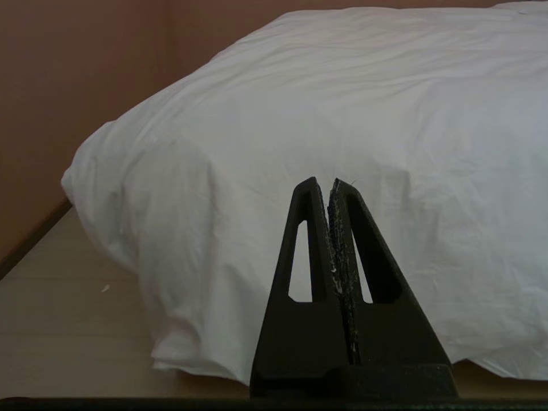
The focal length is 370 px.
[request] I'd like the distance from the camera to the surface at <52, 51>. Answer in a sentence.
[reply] From the lens, the surface at <52, 51> is about 137.3 cm away.
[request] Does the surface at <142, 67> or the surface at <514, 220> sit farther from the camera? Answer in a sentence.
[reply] Ranking the surface at <142, 67> and the surface at <514, 220> by depth, the farther comes out as the surface at <142, 67>.
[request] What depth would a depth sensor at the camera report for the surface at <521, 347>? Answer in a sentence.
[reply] The camera is separated from the surface at <521, 347> by 52.6 cm.
